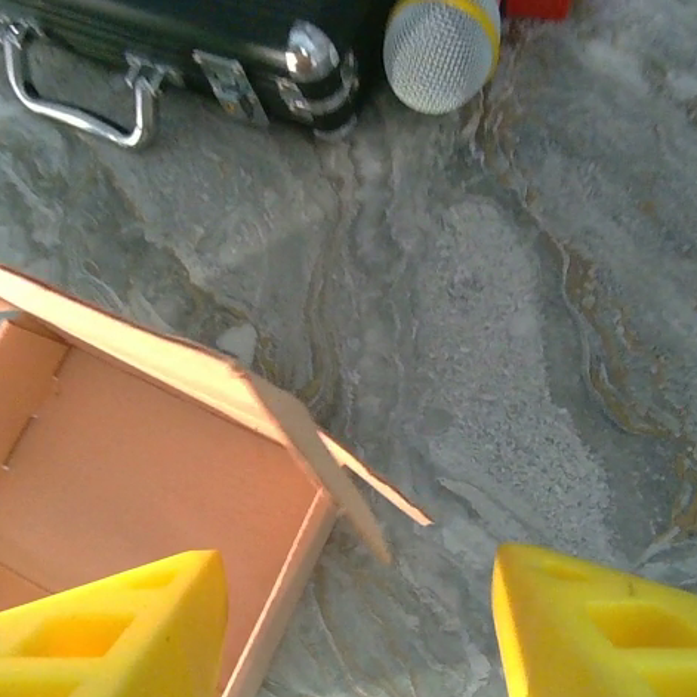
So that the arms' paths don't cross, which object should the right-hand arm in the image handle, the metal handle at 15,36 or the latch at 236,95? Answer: the latch
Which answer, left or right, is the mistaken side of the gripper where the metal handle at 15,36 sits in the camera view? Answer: right
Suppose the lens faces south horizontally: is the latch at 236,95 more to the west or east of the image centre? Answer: east
